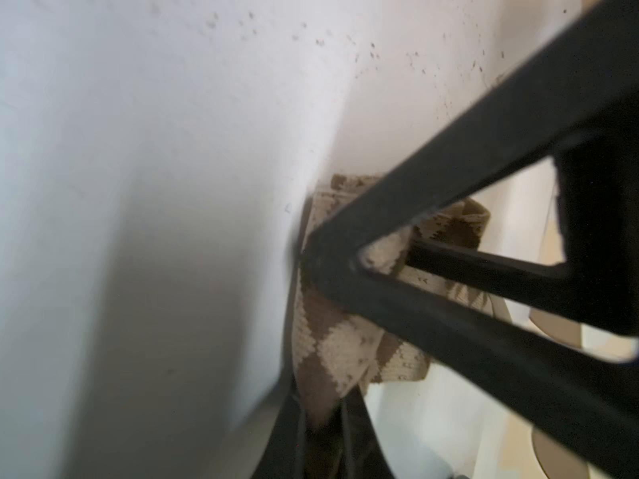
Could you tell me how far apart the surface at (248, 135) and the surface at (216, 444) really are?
Approx. 87 mm
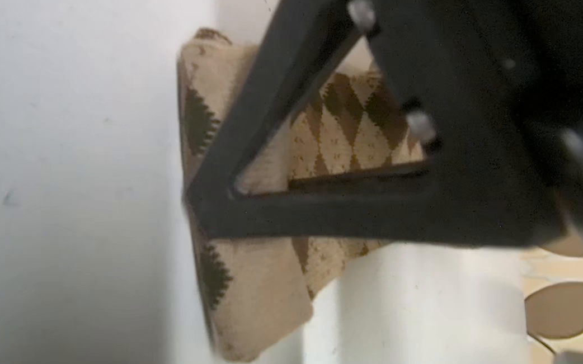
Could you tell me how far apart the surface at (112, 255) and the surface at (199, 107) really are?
Approx. 43 mm
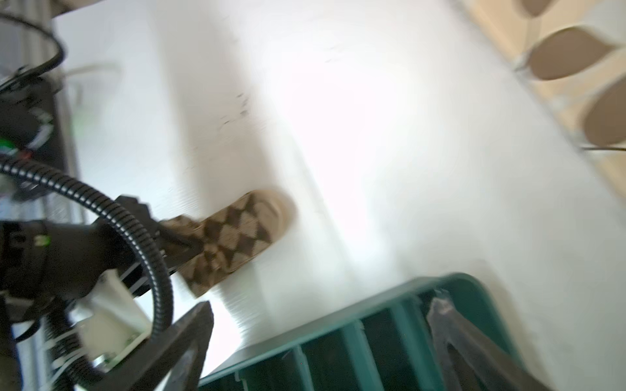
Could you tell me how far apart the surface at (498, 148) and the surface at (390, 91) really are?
Approx. 184 mm
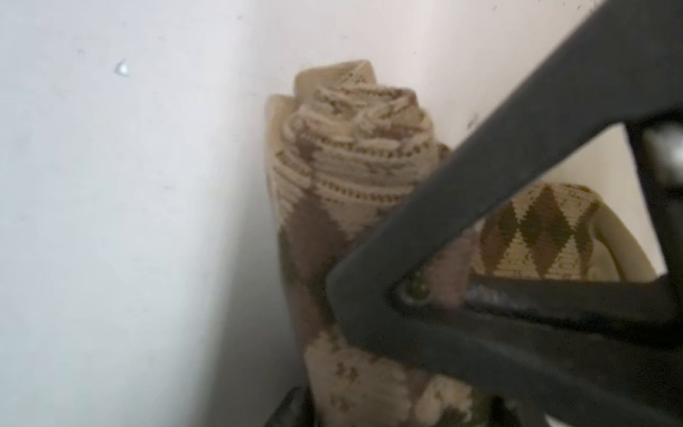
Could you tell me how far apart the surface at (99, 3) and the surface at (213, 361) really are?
Approx. 75 mm
